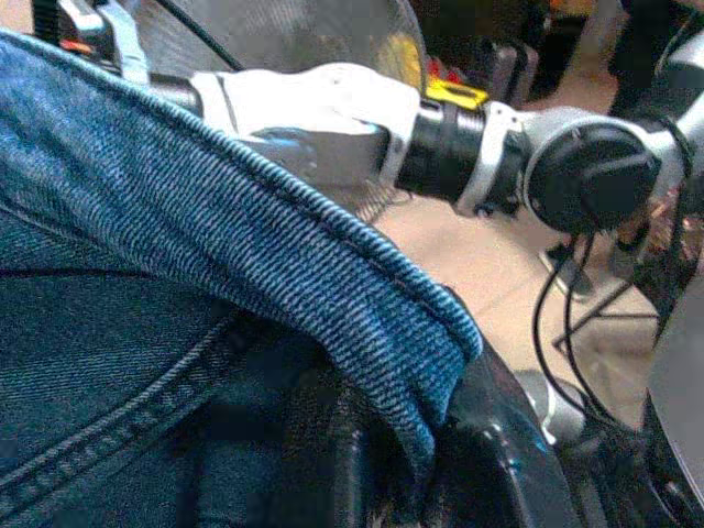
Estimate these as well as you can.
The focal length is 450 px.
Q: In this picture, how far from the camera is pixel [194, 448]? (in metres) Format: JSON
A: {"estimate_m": 0.099}
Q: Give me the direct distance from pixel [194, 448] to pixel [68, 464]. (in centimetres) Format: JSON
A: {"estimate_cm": 2.4}
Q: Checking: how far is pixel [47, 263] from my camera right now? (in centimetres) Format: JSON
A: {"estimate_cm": 8.3}
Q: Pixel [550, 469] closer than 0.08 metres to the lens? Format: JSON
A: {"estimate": true}
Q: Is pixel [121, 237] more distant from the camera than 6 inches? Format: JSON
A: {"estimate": false}
